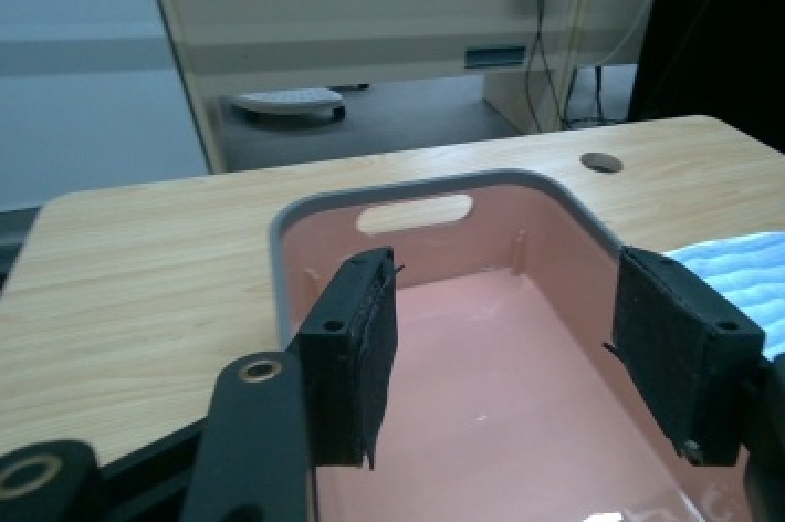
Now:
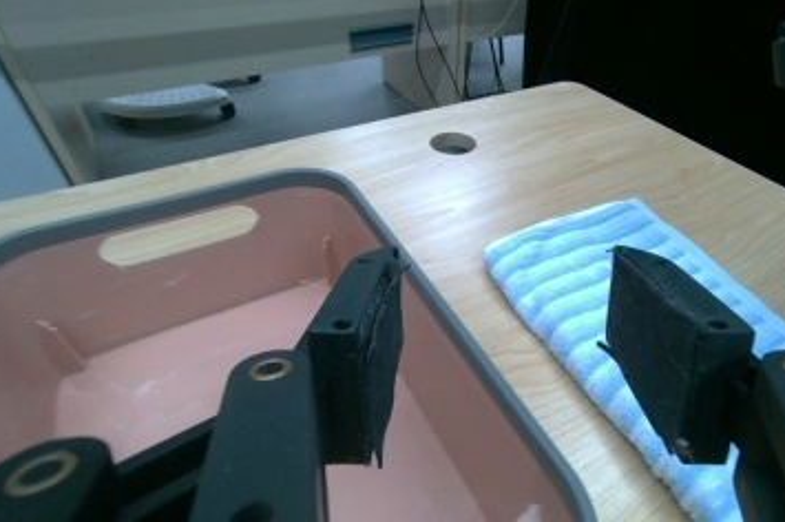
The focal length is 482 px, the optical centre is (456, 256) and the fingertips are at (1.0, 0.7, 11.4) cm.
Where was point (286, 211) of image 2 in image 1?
[496, 204]
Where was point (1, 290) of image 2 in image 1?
[294, 241]
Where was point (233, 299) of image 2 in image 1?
[432, 275]
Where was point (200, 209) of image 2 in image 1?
[433, 194]
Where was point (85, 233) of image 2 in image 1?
[353, 202]
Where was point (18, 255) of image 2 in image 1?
[309, 214]
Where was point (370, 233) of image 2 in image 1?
[583, 232]
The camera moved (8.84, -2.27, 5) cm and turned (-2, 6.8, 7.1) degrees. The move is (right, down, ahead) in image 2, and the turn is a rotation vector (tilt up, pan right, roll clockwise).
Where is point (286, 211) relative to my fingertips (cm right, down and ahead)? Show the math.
In image 1: (496, 204)
Lens distortion: small
Without the rotation = (496, 204) rotated by (2, -6.8, -7.1) degrees = (431, 186)
Parallax in x = 431 − 286 = 145 px
Pixels from centre = 431 − 456 = -25 px
Depth = (focal length × move right − pixels from centre × move ahead) ÷ parallax = (482 × 8.84 − (-25) × 5) ÷ 145 = (4260.88 − (-125)) ÷ 145 = 4385.88 ÷ 145 = 30.2 cm
Right of the camera = (x − centre x) × depth ÷ focal length = (286 − 456) × 30.2 ÷ 482 = -10.7 cm
Down from the camera = (y − centre y) × depth ÷ focal length = (211 − 256) × 30.2 ÷ 482 = -2.8 cm
Offset = (right, down, depth) − fingertips = (-10.7, -2.8, 30.2) − (1.0, 0.7, 11.4) = (-11.7, -3.5, 18.8) cm
Between the fingers? no
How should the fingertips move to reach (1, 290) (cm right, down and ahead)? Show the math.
In image 1: (294, 241)
Lens distortion: small
Without the rotation = (294, 241) rotated by (2, -6.8, -7.1) degrees = (226, 248)
Parallax in x = 226 − 1 = 225 px
Pixels from centre = 226 − 456 = -230 px
Depth = (focal length × move right − pixels from centre × move ahead) ÷ parallax = (482 × 8.84 − (-230) × 5) ÷ 225 = (4260.88 − (-1150)) ÷ 225 = 5410.88 ÷ 225 = 24.0 cm
Right of the camera ≈ -22.9 cm
Down from the camera ≈ 1.7 cm
Offset = (right, down, depth) − fingertips = (-22.9, 1.7, 24.0) − (1.0, 0.7, 11.4) = (-23.9, 1.0, 12.6) cm
Between the fingers? no
